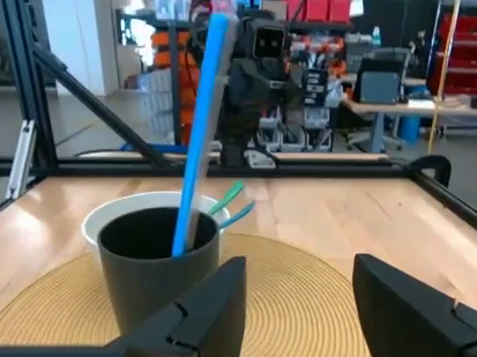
**My fingers vs the cup at (149, 277): how far apart, left to right? No need to be exact.**
Close to 3 inches to the left.

**how much further does the gripper need to advance to be level with the cup at (149, 277)
No need to be exact.**
3 inches forward.

**by how far is the cup at (149, 277) above or below the gripper axis in the wrist cam image
No need to be exact.**
I'd say 2 inches down.

